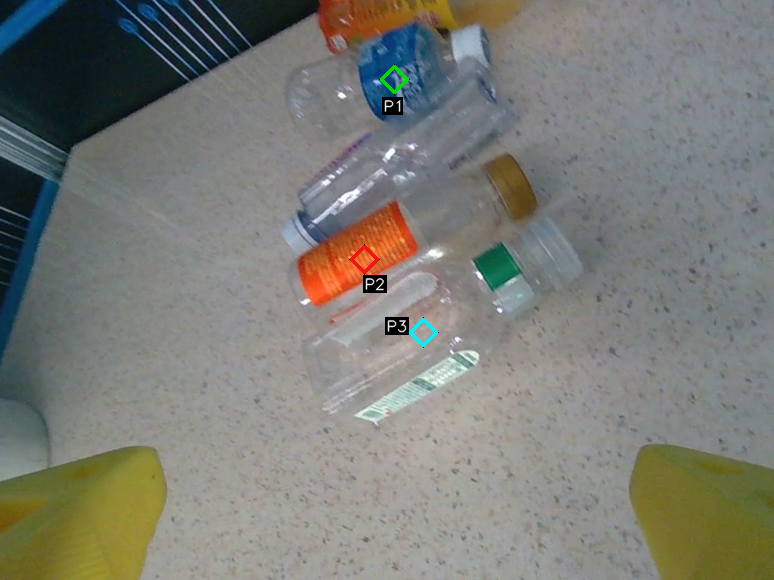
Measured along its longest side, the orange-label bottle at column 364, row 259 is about 7.6 centimeters.
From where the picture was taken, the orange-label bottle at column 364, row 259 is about 28.4 centimeters away.
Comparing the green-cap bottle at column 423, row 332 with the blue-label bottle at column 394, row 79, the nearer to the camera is the green-cap bottle.
